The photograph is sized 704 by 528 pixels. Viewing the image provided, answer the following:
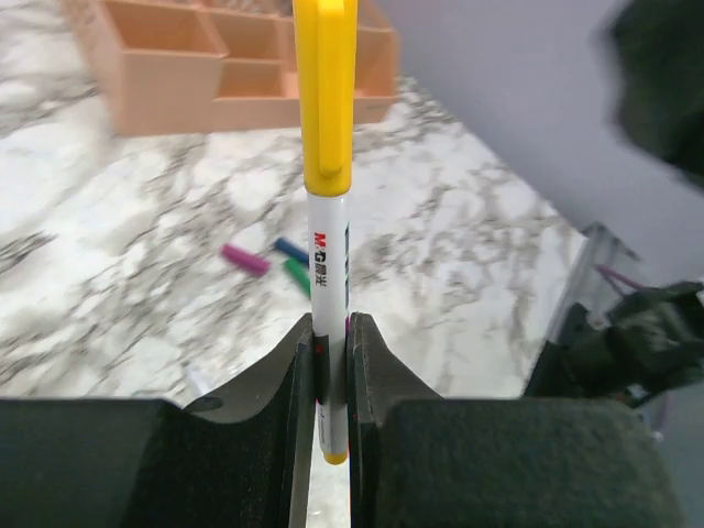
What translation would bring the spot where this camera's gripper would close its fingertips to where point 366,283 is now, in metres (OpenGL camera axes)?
(0.018, 0.005, -0.268)

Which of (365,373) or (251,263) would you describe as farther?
(251,263)

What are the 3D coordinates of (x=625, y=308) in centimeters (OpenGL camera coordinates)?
(24.9, -3.6, -39.5)

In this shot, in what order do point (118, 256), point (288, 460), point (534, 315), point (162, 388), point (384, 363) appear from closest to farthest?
point (288, 460) → point (384, 363) → point (162, 388) → point (118, 256) → point (534, 315)

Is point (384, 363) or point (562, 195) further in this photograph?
point (562, 195)

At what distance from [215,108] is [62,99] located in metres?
0.128

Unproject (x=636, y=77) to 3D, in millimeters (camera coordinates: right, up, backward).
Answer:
(68, 47, -104)

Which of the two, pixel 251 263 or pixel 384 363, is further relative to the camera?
pixel 251 263

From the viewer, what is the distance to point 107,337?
29.2 centimetres

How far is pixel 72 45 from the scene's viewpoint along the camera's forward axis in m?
0.411

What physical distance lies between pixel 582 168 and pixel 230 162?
0.506m

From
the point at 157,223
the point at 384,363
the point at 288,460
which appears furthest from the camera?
the point at 157,223

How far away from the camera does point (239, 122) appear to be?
43.9cm

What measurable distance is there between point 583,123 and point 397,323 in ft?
1.403

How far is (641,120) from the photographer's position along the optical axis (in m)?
0.122

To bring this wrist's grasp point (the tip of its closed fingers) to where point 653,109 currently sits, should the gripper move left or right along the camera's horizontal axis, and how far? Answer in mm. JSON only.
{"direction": "right", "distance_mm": 87}

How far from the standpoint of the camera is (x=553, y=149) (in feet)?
2.102

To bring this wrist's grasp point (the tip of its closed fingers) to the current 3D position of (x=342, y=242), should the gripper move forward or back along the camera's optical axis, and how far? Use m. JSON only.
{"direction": "back", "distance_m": 0.042}

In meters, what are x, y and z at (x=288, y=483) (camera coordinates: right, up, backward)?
(-0.012, -0.037, -0.075)

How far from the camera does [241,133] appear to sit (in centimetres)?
44.8

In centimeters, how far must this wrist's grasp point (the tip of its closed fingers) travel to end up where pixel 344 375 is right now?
2.7

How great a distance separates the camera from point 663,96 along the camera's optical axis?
0.364 ft

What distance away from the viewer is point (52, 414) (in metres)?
0.034

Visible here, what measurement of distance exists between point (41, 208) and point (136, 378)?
0.494 ft

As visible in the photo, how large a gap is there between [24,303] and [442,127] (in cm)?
54.8

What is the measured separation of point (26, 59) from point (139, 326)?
0.905 ft

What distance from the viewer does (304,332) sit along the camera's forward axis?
0.122 meters
